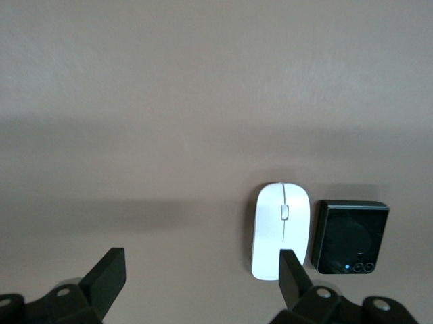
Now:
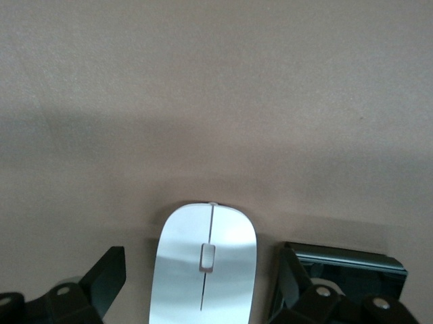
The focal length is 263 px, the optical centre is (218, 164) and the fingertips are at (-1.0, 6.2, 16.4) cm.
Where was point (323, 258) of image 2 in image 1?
[343, 206]
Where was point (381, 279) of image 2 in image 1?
[375, 214]
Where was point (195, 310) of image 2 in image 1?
[279, 242]
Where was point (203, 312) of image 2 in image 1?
[284, 242]
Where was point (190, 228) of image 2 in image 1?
[273, 197]
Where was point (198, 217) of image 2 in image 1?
[276, 191]
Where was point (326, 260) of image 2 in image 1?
[345, 206]
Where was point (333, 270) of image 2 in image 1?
[349, 212]
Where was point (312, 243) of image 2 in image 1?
[336, 199]
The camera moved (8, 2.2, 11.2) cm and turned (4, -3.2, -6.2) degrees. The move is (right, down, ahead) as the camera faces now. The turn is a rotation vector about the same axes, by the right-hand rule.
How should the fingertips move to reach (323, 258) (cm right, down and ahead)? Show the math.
Match in image 1: (343, 206)
Lens distortion: small
Corrected for the turn = (343, 206) rotated by (-4, 3.2, 6.2) degrees = (357, 241)
Shift in x = 357 - 323 = 34 px
Pixels from centre = 357 - 218 = 139 px
Depth = (focal length · move right - pixels from centre · move ahead) / shift = (263 · 8 - 139 · 11.2) / 34 = (2104 - 1556.8) / 34 = 547.2 / 34 = 16.1 cm
Right of the camera = (x - centre x) · depth / focal length = (323 - 218) · 16.1 / 263 = 6.4 cm
Down from the camera = (y - centre y) · depth / focal length = (258 - 164) · 16.1 / 263 = 5.8 cm
Offset = (right, down, depth) - fingertips = (6.4, 5.8, 16.1) - (-1.0, 6.2, 16.4) = (7.4, -0.4, -0.3) cm
Between the fingers? no
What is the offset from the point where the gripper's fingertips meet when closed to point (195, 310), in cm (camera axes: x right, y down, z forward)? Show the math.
Match in image 1: (279, 242)
Lens distortion: small
Corrected for the turn = (279, 242) rotated by (-4, 3.2, 6.2) degrees = (286, 271)
Shift in x = 286 - 195 = 91 px
Pixels from centre = 286 - 218 = 68 px
Depth = (focal length · move right - pixels from centre · move ahead) / shift = (263 · 8 - 68 · 11.2) / 91 = (2104 - 761.6) / 91 = 1342.4 / 91 = 14.8 cm
Right of the camera = (x - centre x) · depth / focal length = (195 - 218) · 14.8 / 263 = -1.3 cm
Down from the camera = (y - centre y) · depth / focal length = (310 - 164) · 14.8 / 263 = 8.2 cm
Offset = (right, down, depth) - fingertips = (-1.3, 8.2, 14.8) - (-1.0, 6.2, 16.4) = (-0.3, 2.0, -1.6) cm
Between the fingers? no
